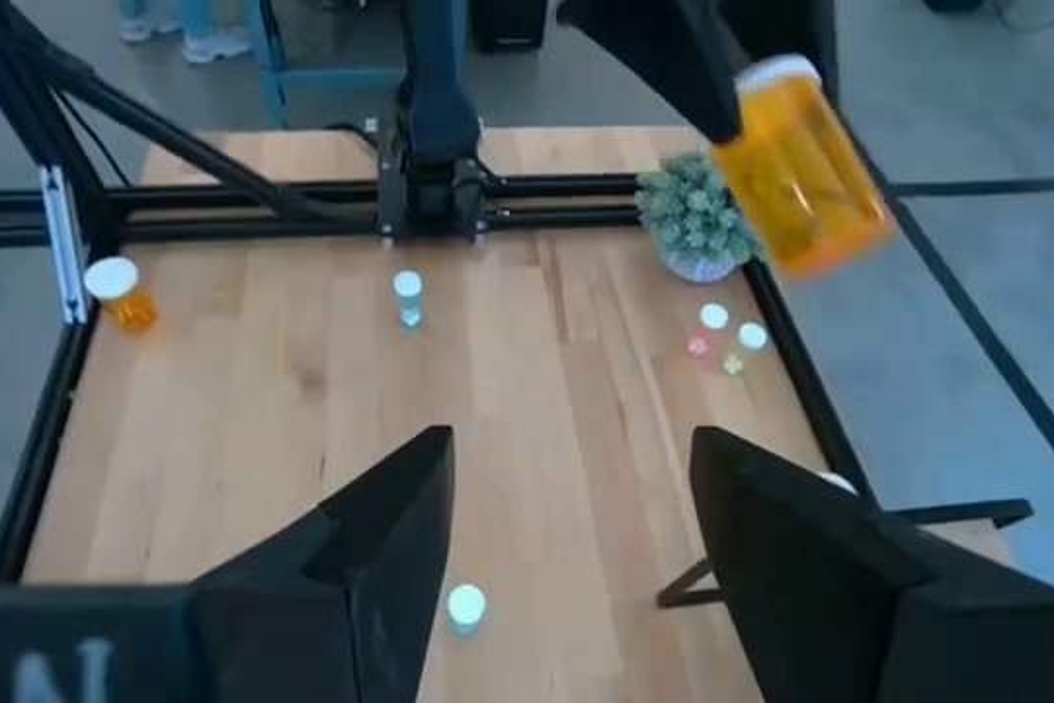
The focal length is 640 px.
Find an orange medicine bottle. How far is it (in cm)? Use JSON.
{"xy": [803, 186], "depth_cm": 21.4}
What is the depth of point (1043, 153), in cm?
237.1
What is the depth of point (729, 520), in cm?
8.9
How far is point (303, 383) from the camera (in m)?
0.620
